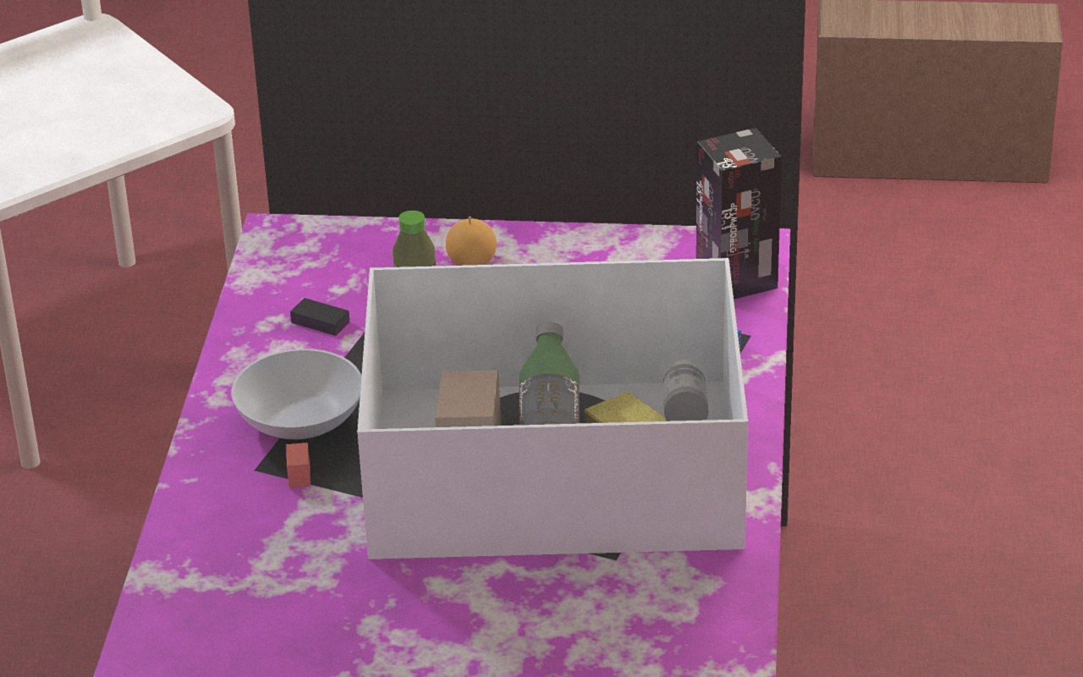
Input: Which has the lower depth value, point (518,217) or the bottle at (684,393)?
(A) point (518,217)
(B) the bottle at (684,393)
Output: B
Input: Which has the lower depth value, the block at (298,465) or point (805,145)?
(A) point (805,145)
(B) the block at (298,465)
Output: B
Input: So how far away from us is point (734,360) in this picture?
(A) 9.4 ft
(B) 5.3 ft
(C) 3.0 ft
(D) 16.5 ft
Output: A
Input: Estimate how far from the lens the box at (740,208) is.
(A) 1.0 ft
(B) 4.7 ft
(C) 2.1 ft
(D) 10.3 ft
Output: D
